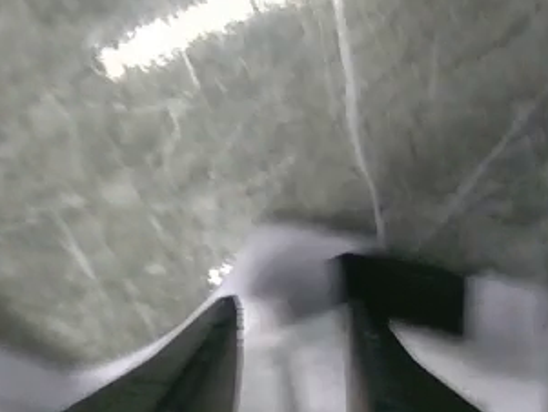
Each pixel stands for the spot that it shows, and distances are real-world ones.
The distance separating pixel (x=57, y=62) and pixel (x=283, y=113) is roughly 0.05 meters.
Of the pair pixel (x=306, y=285) and pixel (x=505, y=68), the one farther out is pixel (x=306, y=285).
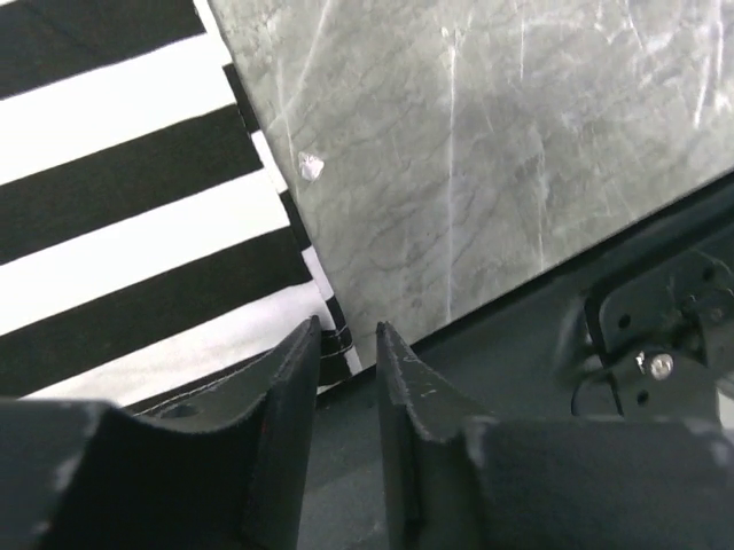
The distance separating pixel (x=733, y=177) and pixel (x=438, y=80) is roughly 0.13 meters.
Of the pair pixel (x=733, y=177) and pixel (x=532, y=16), the one farther out is pixel (x=733, y=177).
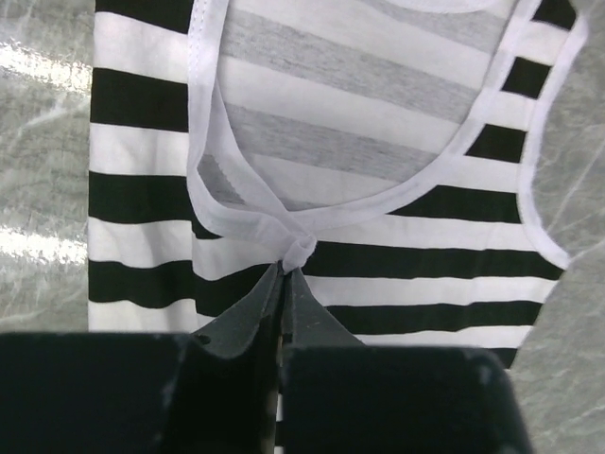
The distance separating pixel (x=373, y=381) and pixel (x=210, y=344) is roughly 0.05 meters.
Of the pair pixel (x=300, y=218) and pixel (x=210, y=344), the one farther out is pixel (x=300, y=218).
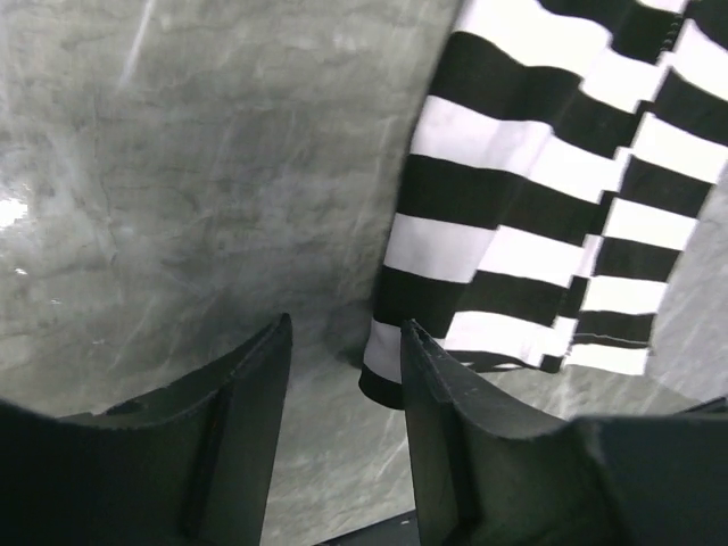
The distance separating pixel (x=289, y=306) and pixel (x=406, y=192) is roughly 0.06 meters.
Of the pair pixel (x=414, y=264) and pixel (x=334, y=123), the one farther out is pixel (x=414, y=264).
